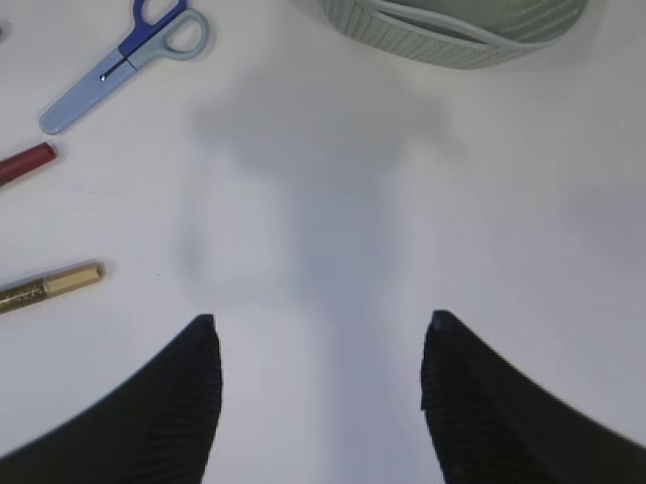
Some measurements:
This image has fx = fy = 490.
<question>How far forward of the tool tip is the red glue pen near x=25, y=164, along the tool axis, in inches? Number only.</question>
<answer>7.8</answer>
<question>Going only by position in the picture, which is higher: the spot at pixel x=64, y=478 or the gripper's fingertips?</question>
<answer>the gripper's fingertips</answer>
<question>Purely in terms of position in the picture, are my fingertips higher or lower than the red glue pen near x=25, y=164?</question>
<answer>lower</answer>
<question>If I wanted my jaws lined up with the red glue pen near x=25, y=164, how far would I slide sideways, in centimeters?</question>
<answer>left: 17.6</answer>
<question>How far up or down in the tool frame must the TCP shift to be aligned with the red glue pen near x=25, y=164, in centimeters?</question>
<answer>down: 2.1</answer>
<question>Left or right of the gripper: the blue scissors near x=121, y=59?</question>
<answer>left</answer>
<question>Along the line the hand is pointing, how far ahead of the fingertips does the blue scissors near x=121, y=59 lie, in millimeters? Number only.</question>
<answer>233</answer>
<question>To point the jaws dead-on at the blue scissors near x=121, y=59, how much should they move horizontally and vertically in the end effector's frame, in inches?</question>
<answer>left: 4.7, then up: 1.4</answer>
